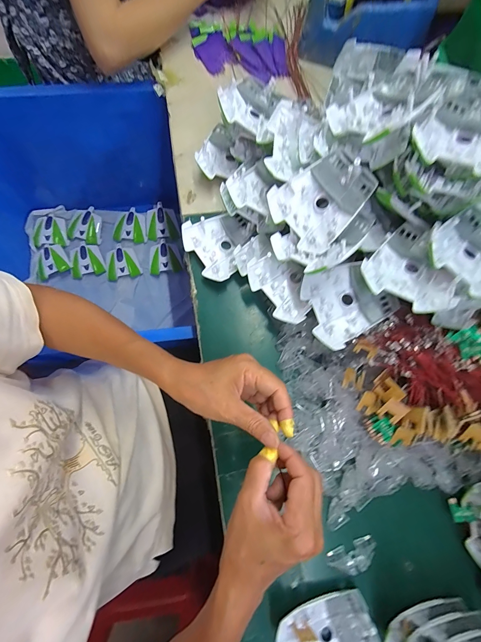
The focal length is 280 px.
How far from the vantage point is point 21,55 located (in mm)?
542

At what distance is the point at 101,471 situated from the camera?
12.83 inches

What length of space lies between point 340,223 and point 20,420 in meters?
0.381

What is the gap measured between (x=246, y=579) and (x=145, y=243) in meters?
0.797

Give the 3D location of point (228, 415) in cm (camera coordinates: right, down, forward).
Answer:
(-1.1, 8.8, 25.5)

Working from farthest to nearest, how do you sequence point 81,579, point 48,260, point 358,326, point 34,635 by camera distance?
1. point 48,260
2. point 358,326
3. point 81,579
4. point 34,635

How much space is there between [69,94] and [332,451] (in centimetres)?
75.1

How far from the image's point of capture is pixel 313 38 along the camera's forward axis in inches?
18.75

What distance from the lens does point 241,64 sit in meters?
0.496

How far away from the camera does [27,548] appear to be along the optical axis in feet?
0.699

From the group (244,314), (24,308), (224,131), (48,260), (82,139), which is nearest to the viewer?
(24,308)

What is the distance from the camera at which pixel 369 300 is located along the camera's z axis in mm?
359

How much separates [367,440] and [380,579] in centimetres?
16.6

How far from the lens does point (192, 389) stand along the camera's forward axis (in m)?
0.258

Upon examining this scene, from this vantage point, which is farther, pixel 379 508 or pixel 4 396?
pixel 379 508

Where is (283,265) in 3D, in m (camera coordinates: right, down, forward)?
(0.058, -0.075, 0.379)

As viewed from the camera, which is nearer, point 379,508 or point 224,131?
point 379,508

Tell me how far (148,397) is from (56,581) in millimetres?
270

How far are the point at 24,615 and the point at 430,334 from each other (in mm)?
446

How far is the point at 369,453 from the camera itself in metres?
0.354

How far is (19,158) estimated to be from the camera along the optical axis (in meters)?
0.652

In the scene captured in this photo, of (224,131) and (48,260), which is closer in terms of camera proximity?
(224,131)

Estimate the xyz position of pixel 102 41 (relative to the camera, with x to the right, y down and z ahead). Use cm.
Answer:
(-21.7, -43.8, 44.5)
